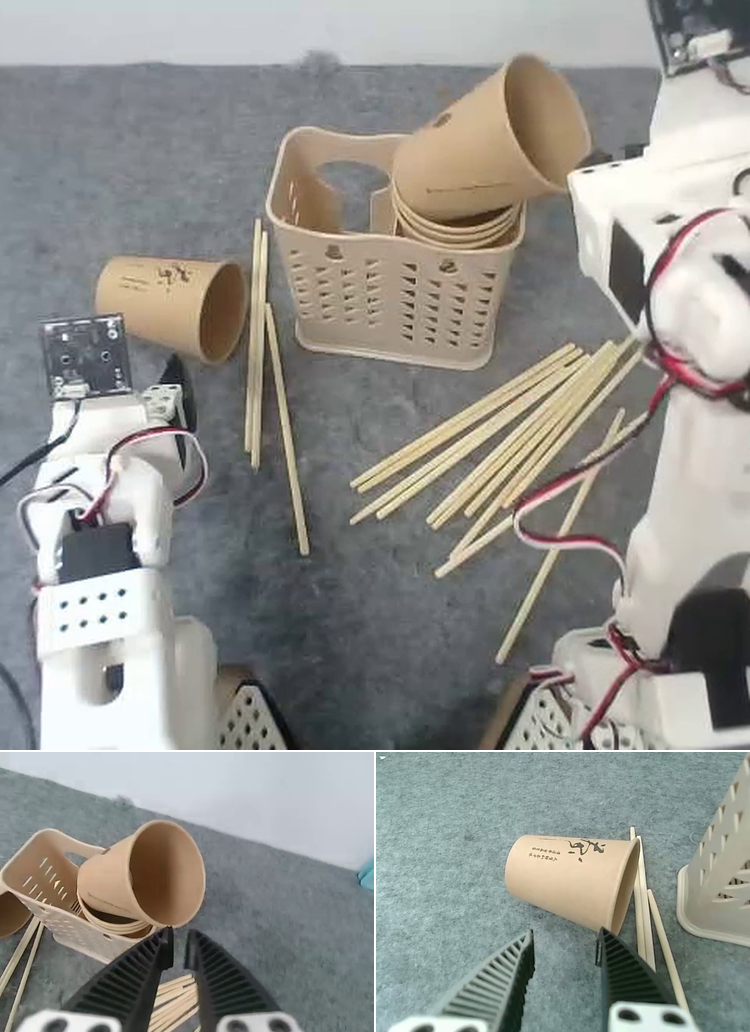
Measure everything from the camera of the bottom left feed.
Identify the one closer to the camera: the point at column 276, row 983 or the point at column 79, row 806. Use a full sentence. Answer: Of the point at column 276, row 983 and the point at column 79, row 806, the shallower in depth is the point at column 276, row 983.
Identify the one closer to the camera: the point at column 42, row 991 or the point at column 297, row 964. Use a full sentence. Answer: Of the point at column 42, row 991 and the point at column 297, row 964, the shallower in depth is the point at column 42, row 991.
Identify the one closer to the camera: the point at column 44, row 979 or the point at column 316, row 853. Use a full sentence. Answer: Of the point at column 44, row 979 and the point at column 316, row 853, the shallower in depth is the point at column 44, row 979.
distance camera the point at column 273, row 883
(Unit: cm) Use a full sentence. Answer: The point at column 273, row 883 lies at roughly 45.2 cm from the camera.
